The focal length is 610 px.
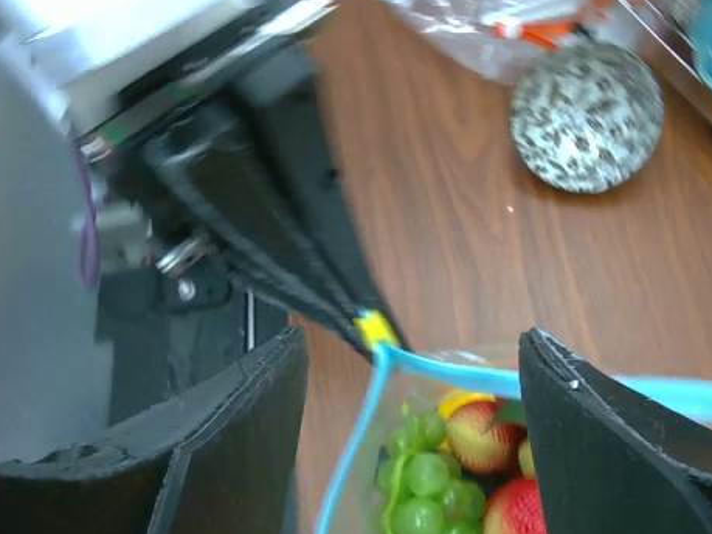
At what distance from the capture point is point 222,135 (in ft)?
0.557

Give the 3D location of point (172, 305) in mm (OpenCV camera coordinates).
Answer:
(-151, 32, 524)

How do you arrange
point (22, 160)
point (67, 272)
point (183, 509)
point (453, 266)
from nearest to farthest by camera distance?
point (183, 509)
point (453, 266)
point (67, 272)
point (22, 160)

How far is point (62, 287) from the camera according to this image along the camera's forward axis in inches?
21.90

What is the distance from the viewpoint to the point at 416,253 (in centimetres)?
50.8

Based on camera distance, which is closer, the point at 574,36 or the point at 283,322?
the point at 283,322

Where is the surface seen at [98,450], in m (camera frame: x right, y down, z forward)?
(-0.032, 0.023, 0.079)

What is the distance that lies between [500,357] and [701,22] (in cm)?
31.7

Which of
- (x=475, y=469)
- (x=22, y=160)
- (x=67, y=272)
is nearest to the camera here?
(x=475, y=469)

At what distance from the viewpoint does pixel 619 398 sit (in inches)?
3.66

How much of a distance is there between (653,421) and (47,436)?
1.680ft

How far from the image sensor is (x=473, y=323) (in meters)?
0.472

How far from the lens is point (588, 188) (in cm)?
48.1

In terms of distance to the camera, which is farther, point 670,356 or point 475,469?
point 670,356

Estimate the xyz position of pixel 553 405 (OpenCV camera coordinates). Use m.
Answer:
(0.037, 0.026, 0.110)

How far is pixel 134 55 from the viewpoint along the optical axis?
129 millimetres

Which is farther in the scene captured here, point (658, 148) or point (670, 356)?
point (658, 148)

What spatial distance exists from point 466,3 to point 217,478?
578 millimetres

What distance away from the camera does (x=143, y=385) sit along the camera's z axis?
1.635 ft

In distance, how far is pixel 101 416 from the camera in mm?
494

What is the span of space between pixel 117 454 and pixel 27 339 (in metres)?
0.528

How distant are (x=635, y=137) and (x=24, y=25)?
0.471m

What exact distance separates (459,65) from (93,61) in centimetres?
51.0
